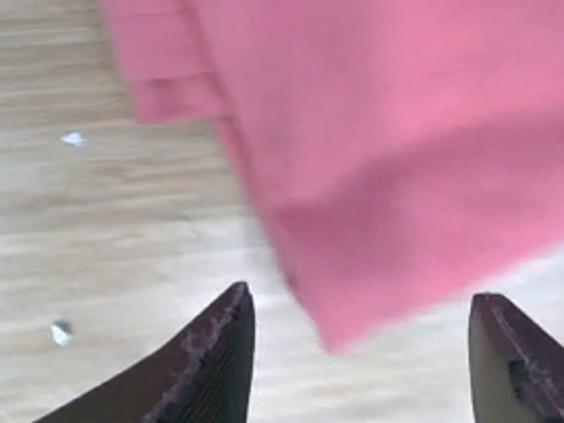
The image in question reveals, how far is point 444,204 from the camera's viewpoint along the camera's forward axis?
207 millimetres

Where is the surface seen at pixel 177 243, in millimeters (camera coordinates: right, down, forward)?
(-28, 9, 228)

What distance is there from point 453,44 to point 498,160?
32mm

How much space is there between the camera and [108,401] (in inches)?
3.83

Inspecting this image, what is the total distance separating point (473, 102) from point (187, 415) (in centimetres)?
13.2

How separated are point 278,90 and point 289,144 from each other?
0.01 meters

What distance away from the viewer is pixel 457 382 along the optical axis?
251mm

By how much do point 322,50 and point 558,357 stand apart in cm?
11.8

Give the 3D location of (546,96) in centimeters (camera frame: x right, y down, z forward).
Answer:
(6.8, -3.0, 20.3)

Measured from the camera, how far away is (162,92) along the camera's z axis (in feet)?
0.68

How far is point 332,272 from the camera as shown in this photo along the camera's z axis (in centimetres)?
21.1

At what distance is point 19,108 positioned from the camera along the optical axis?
21.4 cm

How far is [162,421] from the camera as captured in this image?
0.297 feet

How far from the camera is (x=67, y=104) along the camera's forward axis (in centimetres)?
21.5

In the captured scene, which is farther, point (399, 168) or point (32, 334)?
point (32, 334)

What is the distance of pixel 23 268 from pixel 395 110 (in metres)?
0.11

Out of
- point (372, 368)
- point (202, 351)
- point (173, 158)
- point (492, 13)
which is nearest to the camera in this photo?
point (202, 351)

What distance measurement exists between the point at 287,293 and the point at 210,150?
0.05 meters

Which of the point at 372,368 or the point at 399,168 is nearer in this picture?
the point at 399,168

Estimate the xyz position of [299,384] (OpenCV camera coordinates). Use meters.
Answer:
(0.006, 0.052, 0.245)

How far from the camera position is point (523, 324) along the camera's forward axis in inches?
4.91

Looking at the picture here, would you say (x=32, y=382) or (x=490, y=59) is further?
(x=32, y=382)

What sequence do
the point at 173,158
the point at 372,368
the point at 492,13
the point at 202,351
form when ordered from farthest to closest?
the point at 372,368
the point at 173,158
the point at 492,13
the point at 202,351
